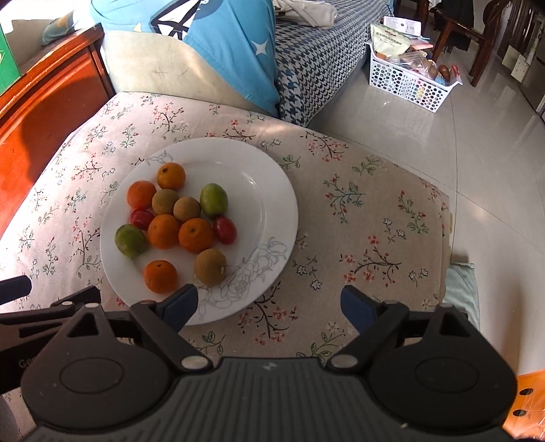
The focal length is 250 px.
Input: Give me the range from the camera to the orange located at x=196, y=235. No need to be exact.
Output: ~20 centimetres
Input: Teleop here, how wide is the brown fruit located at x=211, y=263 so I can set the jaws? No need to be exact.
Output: ~3 centimetres
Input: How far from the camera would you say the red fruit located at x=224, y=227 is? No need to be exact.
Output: ~22 centimetres
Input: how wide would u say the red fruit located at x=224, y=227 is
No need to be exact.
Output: ~2 centimetres
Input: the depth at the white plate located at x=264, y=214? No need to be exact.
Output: ~24 centimetres
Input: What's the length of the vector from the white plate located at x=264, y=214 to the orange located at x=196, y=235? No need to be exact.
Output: ~7 centimetres
